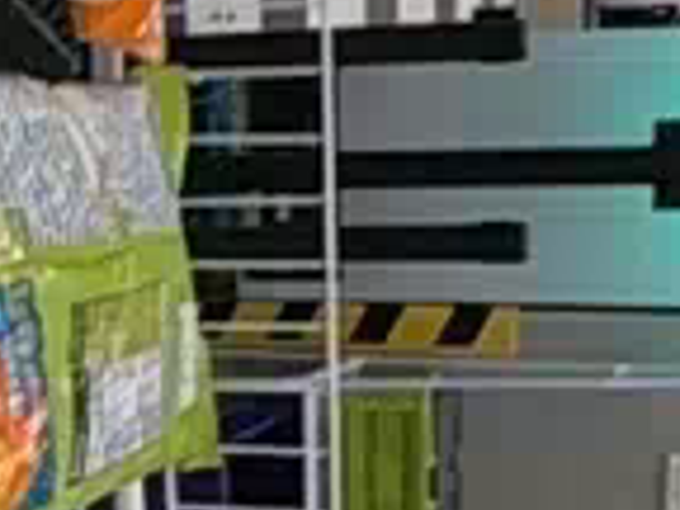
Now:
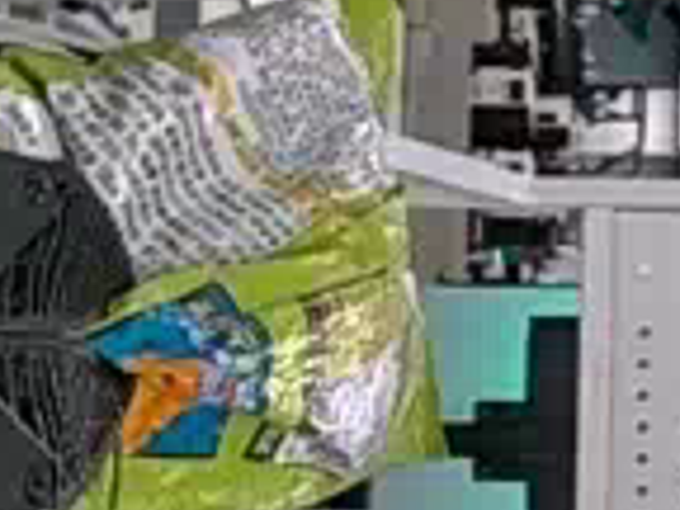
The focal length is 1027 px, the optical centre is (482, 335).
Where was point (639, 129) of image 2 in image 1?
out of view
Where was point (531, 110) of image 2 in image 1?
out of view
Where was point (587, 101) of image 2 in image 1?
out of view
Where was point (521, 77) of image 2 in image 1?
out of view
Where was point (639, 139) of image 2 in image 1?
out of view
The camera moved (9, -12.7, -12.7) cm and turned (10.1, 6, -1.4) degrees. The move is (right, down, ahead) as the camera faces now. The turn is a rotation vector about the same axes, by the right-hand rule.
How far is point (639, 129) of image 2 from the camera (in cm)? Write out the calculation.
Same point in image 1: out of view, so can't triangulate
Depth ≈ 891.6 cm
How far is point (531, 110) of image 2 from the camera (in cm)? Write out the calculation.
Same point in image 1: out of view, so can't triangulate
Depth ≈ 901.8 cm
